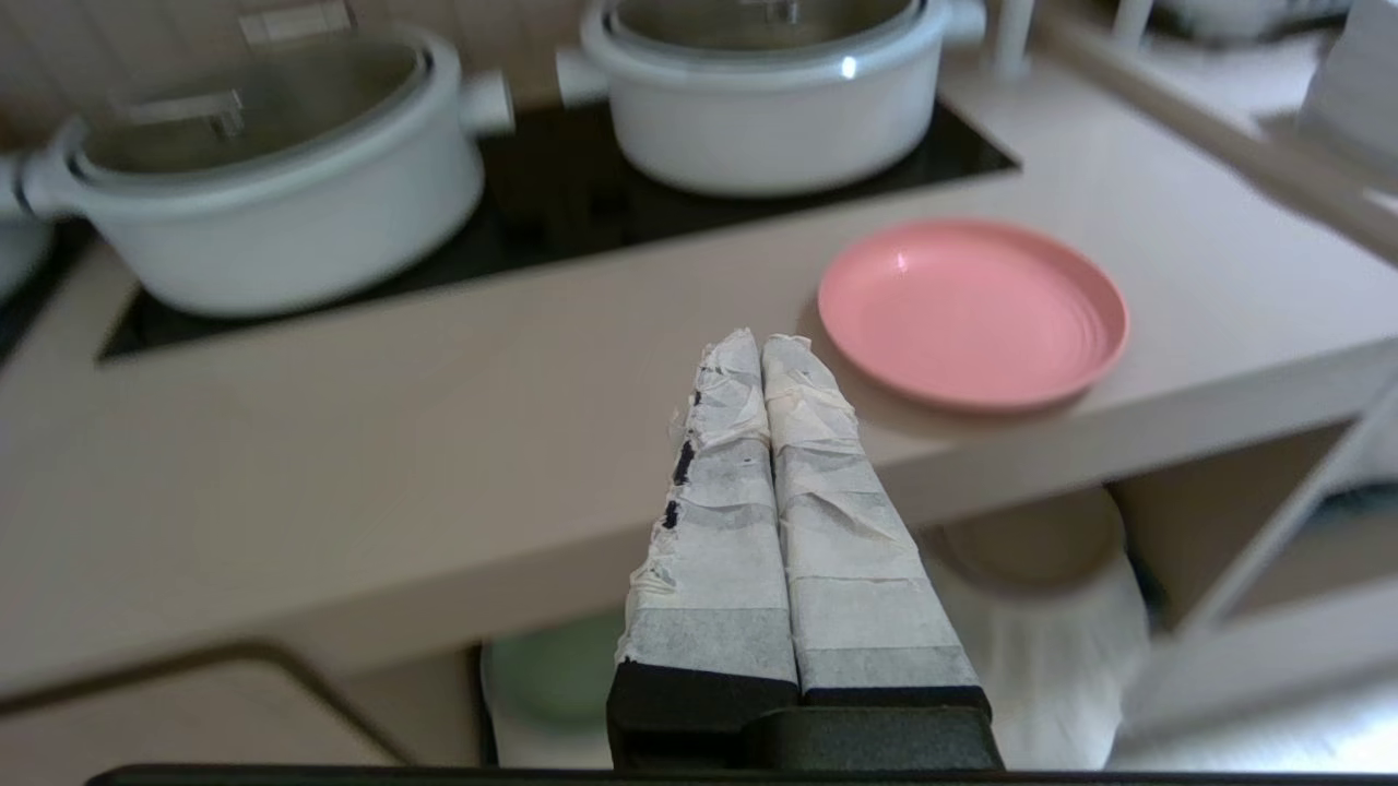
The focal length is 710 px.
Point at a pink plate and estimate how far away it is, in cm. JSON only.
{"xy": [973, 312], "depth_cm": 51.5}
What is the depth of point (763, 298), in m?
0.547
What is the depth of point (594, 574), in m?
0.432
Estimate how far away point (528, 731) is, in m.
0.751
